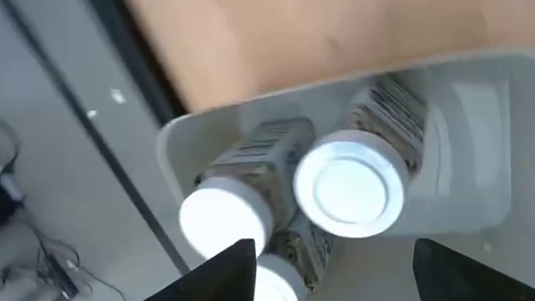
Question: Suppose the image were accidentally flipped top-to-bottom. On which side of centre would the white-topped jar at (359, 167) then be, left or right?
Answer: right

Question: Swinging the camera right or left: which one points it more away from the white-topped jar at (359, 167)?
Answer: left

